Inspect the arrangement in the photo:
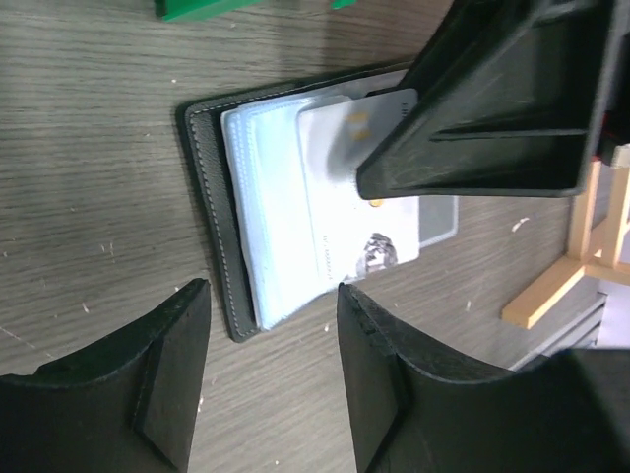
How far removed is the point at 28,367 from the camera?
132 mm

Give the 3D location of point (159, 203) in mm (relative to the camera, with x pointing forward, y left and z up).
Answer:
(152, 57, 12)

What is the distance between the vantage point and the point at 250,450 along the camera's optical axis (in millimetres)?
213

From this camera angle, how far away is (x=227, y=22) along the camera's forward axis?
0.509 ft

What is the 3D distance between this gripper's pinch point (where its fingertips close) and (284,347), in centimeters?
7.5

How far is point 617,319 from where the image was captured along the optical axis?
2.075ft

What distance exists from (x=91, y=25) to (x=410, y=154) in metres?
0.117

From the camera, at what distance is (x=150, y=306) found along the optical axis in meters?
0.158

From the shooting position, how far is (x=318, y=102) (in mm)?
182

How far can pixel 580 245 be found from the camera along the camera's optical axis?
449 mm

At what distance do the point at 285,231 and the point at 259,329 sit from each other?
0.159 feet

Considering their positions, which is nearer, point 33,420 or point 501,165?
point 33,420

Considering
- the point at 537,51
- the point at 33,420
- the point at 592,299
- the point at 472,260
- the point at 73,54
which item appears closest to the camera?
the point at 33,420

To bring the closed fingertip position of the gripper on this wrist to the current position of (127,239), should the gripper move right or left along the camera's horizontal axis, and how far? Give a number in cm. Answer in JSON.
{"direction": "left", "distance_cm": 5.2}

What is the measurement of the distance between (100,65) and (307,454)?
0.224 meters

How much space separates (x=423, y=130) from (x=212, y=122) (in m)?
0.079

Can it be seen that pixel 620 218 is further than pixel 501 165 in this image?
Yes

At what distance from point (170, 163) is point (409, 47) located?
0.482 ft

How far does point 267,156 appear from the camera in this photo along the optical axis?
0.553ft

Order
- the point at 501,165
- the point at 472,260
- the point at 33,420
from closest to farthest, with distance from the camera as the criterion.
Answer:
the point at 33,420, the point at 501,165, the point at 472,260

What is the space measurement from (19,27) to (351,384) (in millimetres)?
136

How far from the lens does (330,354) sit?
0.785ft

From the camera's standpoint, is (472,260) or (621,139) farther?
(472,260)

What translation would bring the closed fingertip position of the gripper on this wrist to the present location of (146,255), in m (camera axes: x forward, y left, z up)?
(0.004, 0.048, 0.012)

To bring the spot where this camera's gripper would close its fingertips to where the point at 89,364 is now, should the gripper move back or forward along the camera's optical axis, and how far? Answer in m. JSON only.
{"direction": "back", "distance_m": 0.076}

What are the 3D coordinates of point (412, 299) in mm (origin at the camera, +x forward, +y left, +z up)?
(285, -63, -41)

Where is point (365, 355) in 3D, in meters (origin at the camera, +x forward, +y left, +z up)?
(0.100, -0.011, -0.027)
